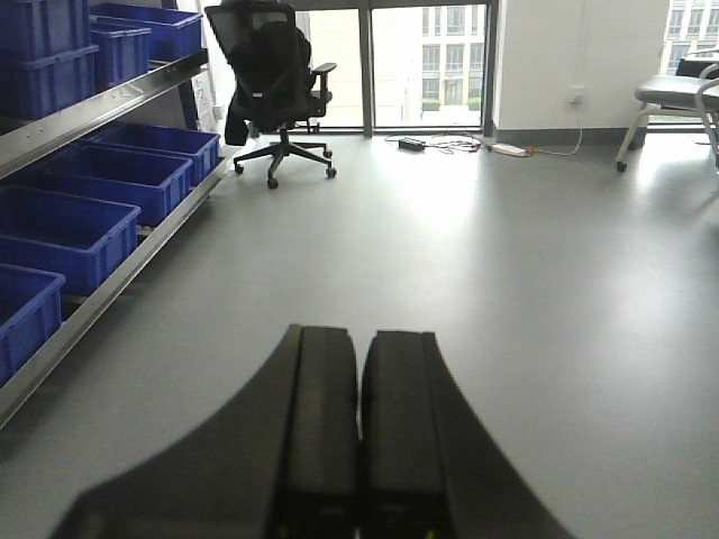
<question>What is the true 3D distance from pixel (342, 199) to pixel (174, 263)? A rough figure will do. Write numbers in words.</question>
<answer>Three feet.</answer>
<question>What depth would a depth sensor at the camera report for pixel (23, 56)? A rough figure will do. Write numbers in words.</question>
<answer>Five feet.</answer>
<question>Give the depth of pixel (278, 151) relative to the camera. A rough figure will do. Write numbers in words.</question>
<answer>Eleven feet.</answer>
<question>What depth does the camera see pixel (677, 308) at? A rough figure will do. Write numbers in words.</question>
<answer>Six feet.</answer>
